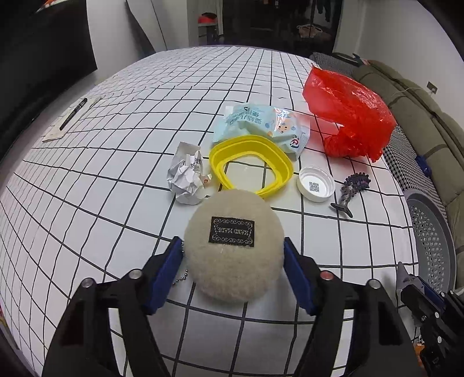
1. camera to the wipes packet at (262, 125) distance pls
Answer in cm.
17.9 cm
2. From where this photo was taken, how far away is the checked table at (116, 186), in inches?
6.4 in
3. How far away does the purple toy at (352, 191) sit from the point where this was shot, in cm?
15.4 cm
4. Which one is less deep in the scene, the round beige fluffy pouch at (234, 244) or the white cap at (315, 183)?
the round beige fluffy pouch
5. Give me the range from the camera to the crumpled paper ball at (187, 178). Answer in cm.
13.6 cm
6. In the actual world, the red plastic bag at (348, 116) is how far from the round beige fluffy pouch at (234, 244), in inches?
7.1 in
